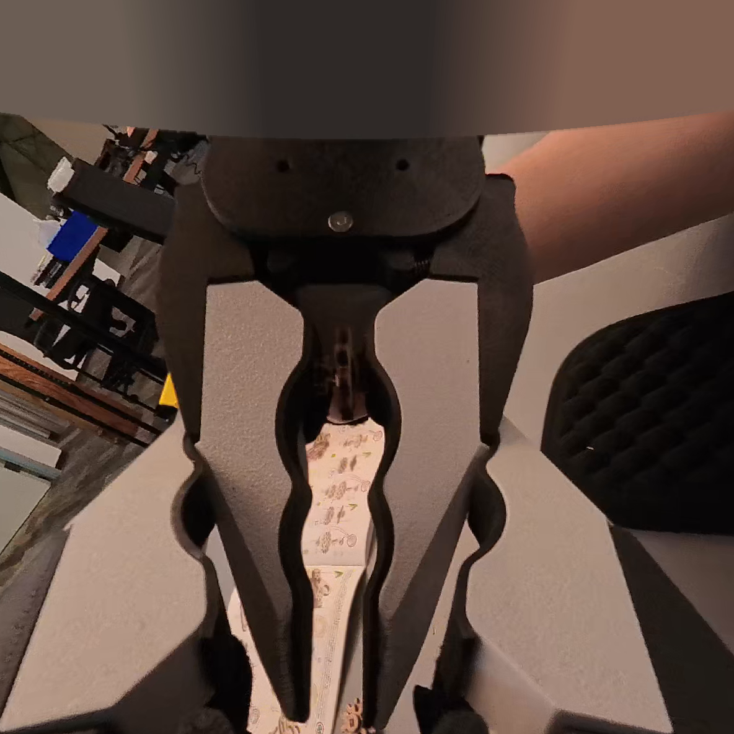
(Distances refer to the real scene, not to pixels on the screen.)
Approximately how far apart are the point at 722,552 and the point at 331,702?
0.786 ft

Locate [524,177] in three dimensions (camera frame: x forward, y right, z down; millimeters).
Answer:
(282, 81, -93)

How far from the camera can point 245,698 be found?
12.57 inches

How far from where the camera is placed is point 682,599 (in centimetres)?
7.3

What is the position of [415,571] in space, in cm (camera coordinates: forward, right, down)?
(9.8, 1.0, 4.3)

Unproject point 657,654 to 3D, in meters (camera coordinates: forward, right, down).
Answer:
(0.063, 0.039, 0.039)

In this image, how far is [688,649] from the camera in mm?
64

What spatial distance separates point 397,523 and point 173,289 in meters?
0.079

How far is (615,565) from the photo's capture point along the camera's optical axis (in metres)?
0.079

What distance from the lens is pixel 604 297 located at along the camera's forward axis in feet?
1.151

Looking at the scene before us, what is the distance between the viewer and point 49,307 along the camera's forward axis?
179.7 cm

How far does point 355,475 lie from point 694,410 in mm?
241

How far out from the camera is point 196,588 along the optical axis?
0.237 ft

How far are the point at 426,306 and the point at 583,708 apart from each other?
89 mm

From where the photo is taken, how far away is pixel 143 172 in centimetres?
298.6

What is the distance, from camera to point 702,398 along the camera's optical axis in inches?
9.83

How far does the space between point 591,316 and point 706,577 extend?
181 millimetres
